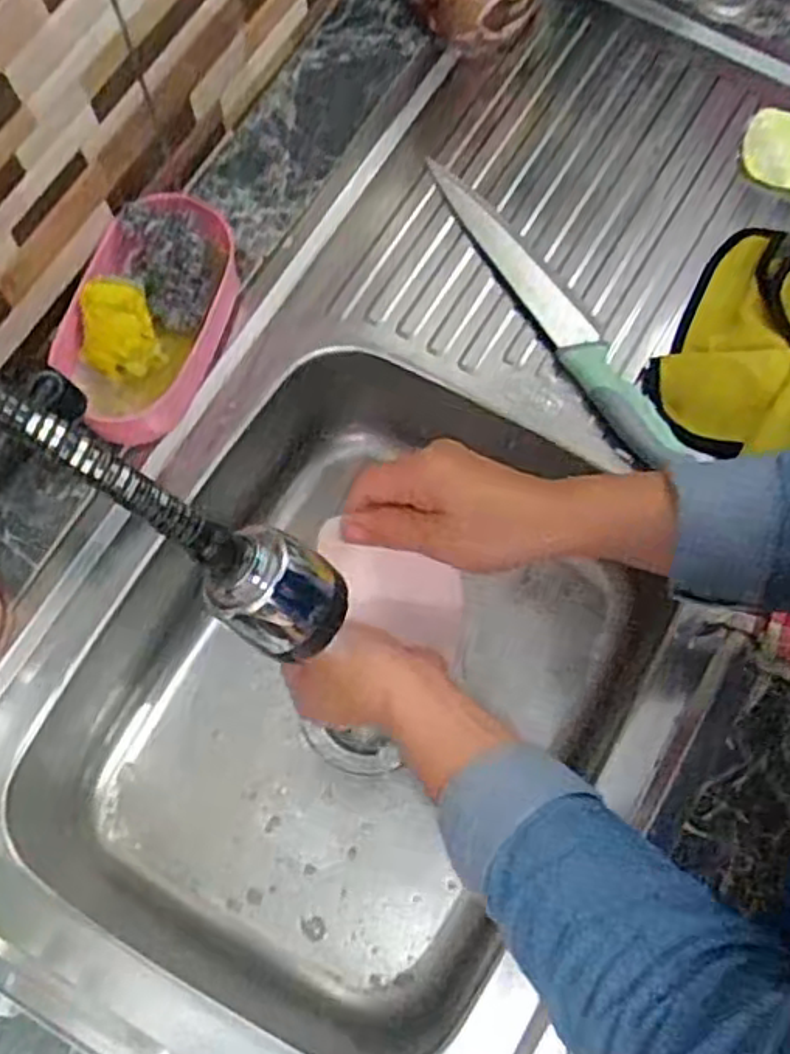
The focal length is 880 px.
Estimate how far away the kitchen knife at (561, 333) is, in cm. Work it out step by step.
Edge pixels: (429, 159), (668, 467)
True size parallel to the image plane ≈ 28.3 cm
Size in the image = √((668 − 429)² + (467 − 159)²) = 390 px
Distance = focal length × true size / size in the image = 880 × 28.3 / 390 = 63.9 cm
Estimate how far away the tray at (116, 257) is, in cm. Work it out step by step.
Edge pixels: (209, 204), (95, 433)
True size parallel to the image plane ≈ 17.1 cm
Size in the image = √((209 − 95)² + (433 − 204)²) = 256 px
Distance = focal length × true size / size in the image = 880 × 17.1 / 256 = 58.8 cm
